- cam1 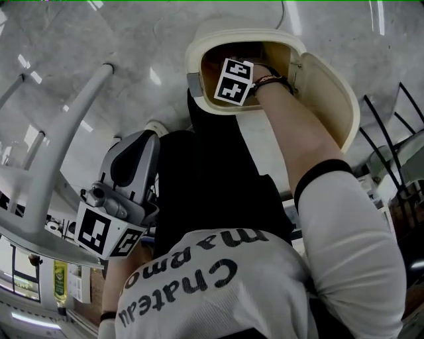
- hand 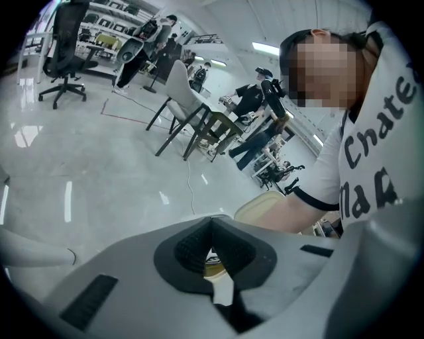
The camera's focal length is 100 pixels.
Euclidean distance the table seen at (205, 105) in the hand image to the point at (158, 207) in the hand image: 856 millimeters.
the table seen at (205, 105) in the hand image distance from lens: 734 millimeters.
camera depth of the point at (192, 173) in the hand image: 1109 millimeters.
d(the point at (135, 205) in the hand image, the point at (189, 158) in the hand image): 850 millimeters.
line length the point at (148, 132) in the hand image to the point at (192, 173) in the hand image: 725 millimeters.
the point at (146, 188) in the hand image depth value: 648 millimeters.
